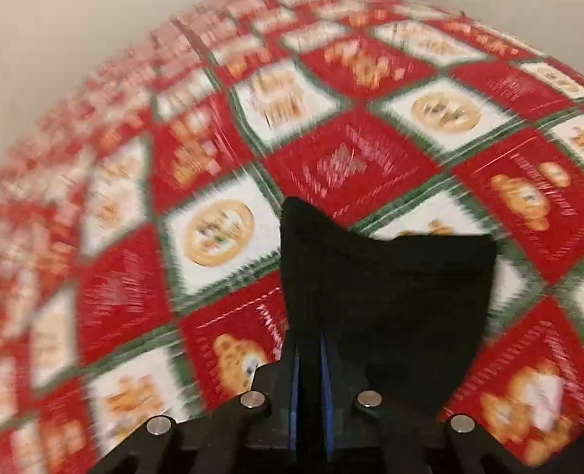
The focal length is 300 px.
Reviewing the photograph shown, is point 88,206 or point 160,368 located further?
point 88,206

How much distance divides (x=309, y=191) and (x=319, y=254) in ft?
0.177

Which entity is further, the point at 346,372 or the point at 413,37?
the point at 413,37

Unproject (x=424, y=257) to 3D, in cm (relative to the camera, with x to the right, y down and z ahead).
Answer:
(6.8, 1.0, 14.5)

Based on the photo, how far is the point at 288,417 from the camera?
0.234 feet

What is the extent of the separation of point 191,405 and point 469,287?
15.7 centimetres

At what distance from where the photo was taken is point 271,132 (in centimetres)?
24.6

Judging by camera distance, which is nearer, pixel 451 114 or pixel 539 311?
pixel 539 311

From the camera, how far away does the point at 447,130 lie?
0.626 ft

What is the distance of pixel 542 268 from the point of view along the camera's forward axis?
0.122m

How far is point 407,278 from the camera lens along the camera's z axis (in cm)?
14.2

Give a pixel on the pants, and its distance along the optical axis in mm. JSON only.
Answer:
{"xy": [400, 287], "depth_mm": 140}

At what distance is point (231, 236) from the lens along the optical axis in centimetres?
19.3

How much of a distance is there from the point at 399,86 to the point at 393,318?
206mm

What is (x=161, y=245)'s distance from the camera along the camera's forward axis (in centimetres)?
20.8

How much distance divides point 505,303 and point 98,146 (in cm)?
47.7

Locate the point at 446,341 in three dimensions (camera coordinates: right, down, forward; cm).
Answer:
(7.2, 4.8, 12.2)

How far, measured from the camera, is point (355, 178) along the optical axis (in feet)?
0.626
